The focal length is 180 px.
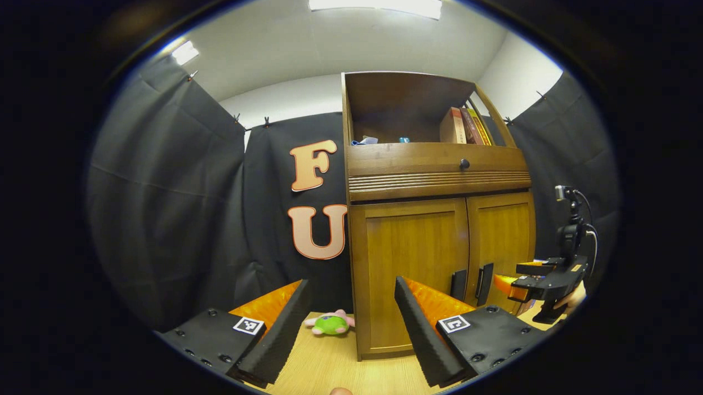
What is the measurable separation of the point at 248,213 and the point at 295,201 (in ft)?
0.92

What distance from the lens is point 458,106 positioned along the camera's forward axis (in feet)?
2.20

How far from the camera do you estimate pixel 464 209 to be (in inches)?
14.40

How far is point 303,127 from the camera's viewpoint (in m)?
1.07

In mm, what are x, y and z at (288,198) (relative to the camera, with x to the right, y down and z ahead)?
(-341, 8, 923)

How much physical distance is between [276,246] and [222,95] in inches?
115.62

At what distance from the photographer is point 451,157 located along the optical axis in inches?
15.21

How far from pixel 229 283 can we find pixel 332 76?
244.5 cm

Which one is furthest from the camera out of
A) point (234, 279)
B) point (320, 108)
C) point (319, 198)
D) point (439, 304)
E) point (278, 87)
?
point (278, 87)

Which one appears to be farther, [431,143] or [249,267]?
[249,267]

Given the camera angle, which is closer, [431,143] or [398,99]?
[431,143]

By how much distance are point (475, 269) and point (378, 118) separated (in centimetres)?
89.3

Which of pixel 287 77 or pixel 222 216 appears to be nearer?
pixel 222 216

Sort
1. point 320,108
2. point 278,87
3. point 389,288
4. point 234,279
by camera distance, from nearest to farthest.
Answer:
point 389,288
point 234,279
point 320,108
point 278,87

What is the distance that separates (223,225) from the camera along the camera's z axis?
0.66m

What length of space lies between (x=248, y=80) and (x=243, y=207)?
2.35 meters

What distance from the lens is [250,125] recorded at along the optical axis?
1.10m

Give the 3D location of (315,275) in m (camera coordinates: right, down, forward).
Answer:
(-0.191, 0.479, 0.863)

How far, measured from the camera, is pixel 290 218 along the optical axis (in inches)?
35.49

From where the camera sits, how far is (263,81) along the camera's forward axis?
5.894ft

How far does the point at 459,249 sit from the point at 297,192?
0.81 metres

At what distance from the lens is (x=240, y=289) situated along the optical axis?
61.3 cm

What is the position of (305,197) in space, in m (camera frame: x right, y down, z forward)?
(-0.244, 0.001, 0.917)
